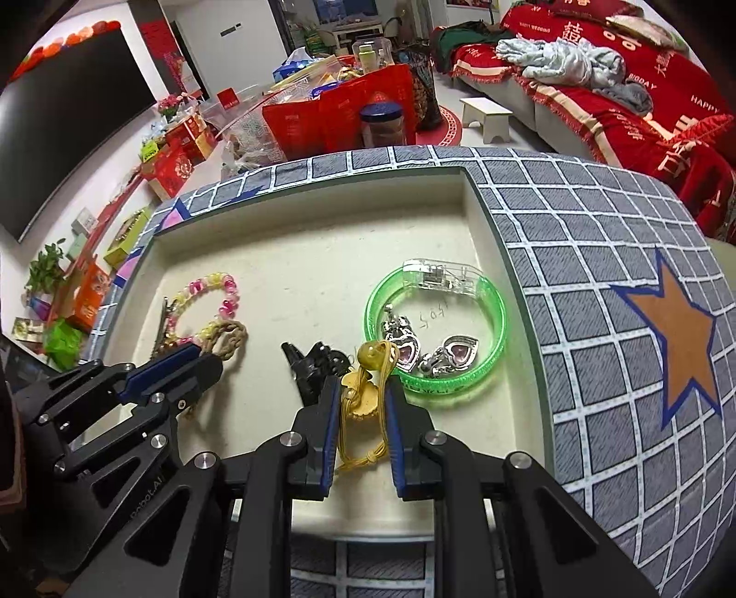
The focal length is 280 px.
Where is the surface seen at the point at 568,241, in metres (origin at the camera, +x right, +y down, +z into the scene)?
(0.155, -0.055, 0.163)

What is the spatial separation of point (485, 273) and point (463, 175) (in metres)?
0.073

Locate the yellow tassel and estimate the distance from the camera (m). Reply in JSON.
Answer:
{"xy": [363, 390], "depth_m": 0.124}

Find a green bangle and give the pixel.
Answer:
[487,367]

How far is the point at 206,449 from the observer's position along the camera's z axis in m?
0.136

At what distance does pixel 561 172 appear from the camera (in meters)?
0.203

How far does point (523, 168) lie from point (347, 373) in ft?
0.810

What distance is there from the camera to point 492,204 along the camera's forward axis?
0.195 meters

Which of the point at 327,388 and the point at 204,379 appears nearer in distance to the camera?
the point at 327,388

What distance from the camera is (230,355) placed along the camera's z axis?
15.8 cm

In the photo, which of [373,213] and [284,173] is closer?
[373,213]

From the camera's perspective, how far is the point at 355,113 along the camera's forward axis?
480mm

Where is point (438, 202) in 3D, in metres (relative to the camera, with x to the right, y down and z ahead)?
(0.057, -0.081, 0.188)

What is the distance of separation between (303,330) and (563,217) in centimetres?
21.5

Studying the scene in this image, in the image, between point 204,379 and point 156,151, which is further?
point 156,151

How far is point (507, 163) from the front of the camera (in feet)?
0.717

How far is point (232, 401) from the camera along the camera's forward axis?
14.9cm

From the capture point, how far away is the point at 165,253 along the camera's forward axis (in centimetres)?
22.9

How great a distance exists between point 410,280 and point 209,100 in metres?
0.780
